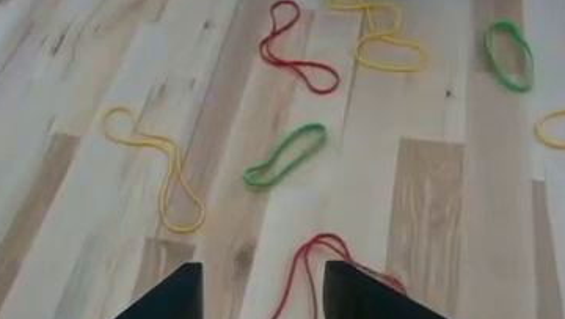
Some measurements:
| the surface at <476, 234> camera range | 353 mm |
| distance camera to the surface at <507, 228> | 354 mm |
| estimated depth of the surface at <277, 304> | 333 mm |
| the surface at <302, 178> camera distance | 390 mm |
